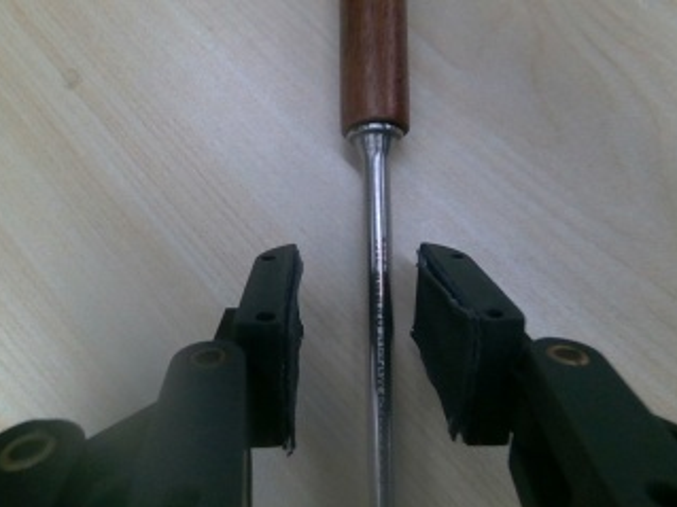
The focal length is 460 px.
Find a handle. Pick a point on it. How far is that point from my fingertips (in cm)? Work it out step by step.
Where the fingertips would meet: at (354, 281), depth ≈ 11.2 cm
Handle: at (372, 79), depth ≈ 11.0 cm
Forward = object depth - fingertip depth = 11.0 - 11.2 = -0.2 cm
Right of the fingertips ≈ 0.4 cm
Down from the fingertips ≈ -4.8 cm
Distance = sqrt(forward^2 + right^2 + down^2) = sqrt((-0.2)^2 + 0.4^2 + (-4.8)^2) = 4.8 cm
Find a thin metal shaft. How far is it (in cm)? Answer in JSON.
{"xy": [372, 136], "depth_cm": 11.2}
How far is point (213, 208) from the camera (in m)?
0.125
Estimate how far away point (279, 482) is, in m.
0.115
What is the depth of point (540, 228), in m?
0.117
